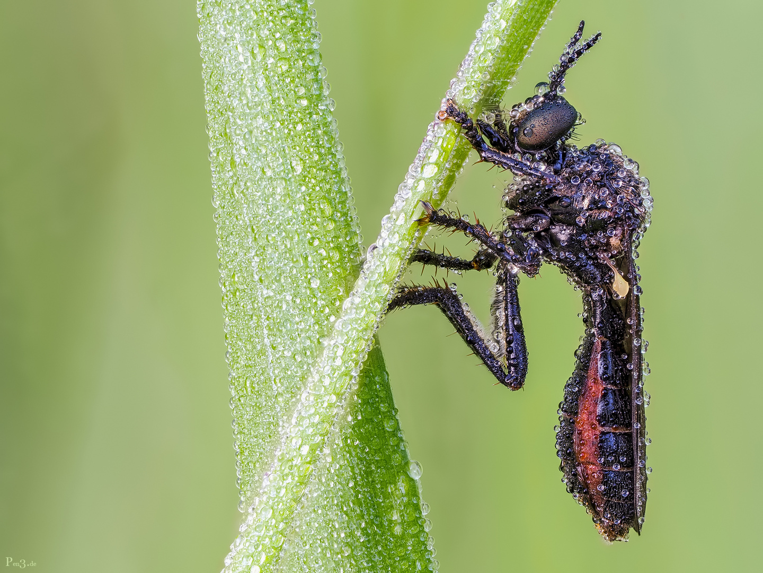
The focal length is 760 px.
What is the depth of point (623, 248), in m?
0.02
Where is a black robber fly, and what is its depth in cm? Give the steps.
Pixel: (591, 255)
Edge pixels: (525, 102), (617, 538)
Span in pixels = sqrt((617 - 525)**2 + (538 - 102)**2) = 446 px
Physical span ~ 1.1 cm
Distance from the camera = focal length * physical span / span in pixels = 760 * 1.1 / 446 = 1.9 cm
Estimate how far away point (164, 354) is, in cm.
2.5
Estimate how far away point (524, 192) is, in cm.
2.0
